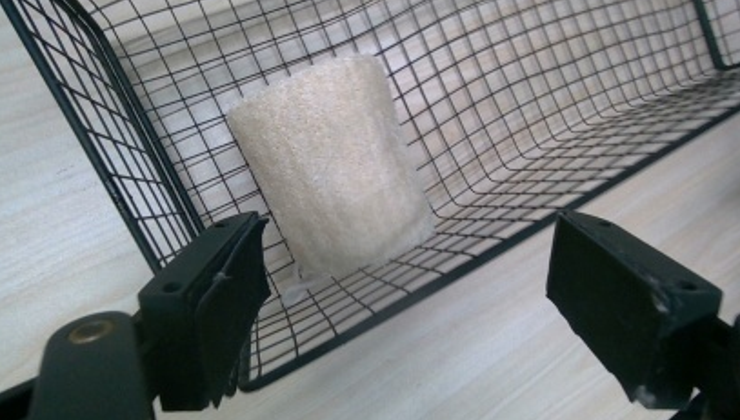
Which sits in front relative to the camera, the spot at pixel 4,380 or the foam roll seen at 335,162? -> The foam roll seen at 335,162 is the nearer one.
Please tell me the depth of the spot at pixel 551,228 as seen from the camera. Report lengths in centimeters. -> Looks like 24.1 cm.
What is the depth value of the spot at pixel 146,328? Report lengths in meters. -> Approximately 0.064 m.
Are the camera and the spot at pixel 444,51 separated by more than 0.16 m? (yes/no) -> yes
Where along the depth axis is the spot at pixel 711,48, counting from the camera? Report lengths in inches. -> It's roughly 10.9 in from the lens.
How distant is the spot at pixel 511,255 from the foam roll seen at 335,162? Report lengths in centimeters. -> It comes to 14.0 cm.
